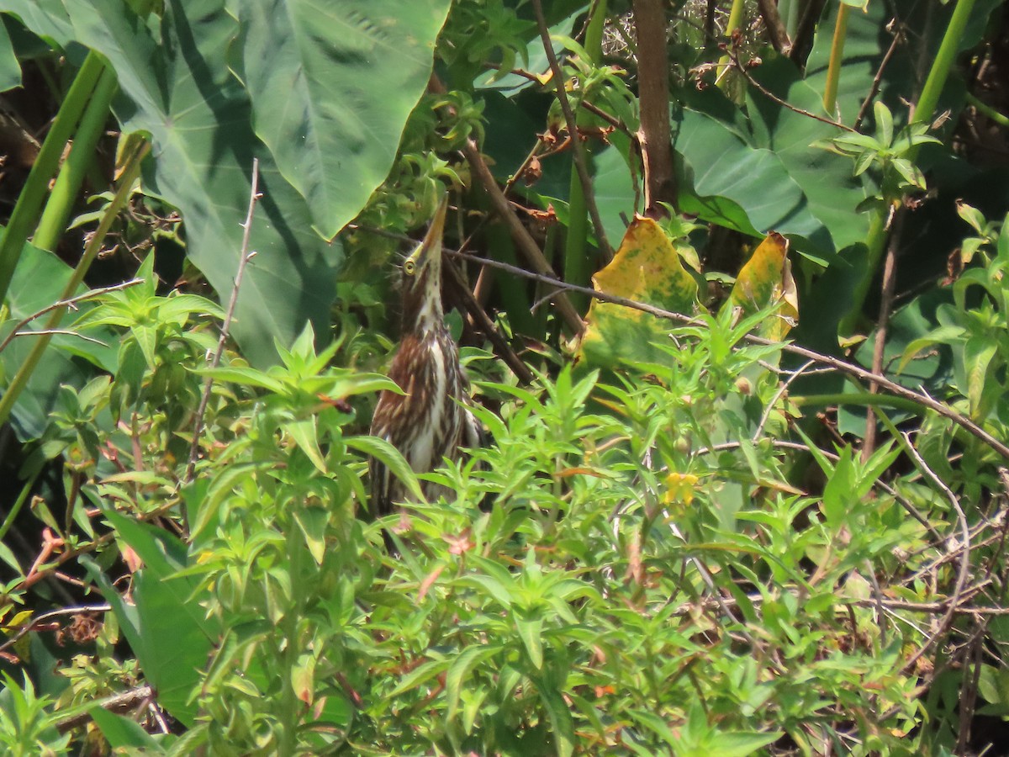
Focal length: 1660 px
Pixel (410, 341) lies at roughly 1.59 metres from the camera.
The camera is separated from the bare twig at (225, 324) by 1.11 metres.
The depth of the green stem at (76, 163) is 1.36 metres.
